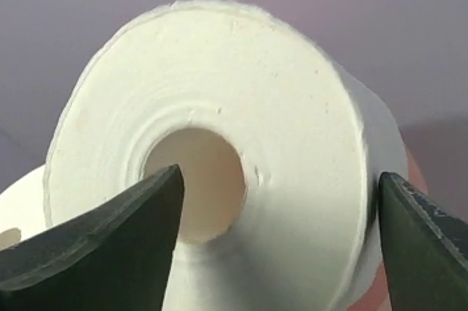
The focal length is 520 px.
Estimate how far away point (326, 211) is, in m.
0.141
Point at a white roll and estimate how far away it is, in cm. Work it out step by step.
Pixel: (209, 85)
Edges: (91, 61), (344, 308)
Size in pixels = √((344 − 91)² + (308 − 61)²) = 354 px
Physical size ≈ 10.8 cm
Distance = focal length × physical size / size in pixels = 520 × 10.8 / 354 = 15.9 cm
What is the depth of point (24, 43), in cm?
41.6
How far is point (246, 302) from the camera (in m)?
0.146
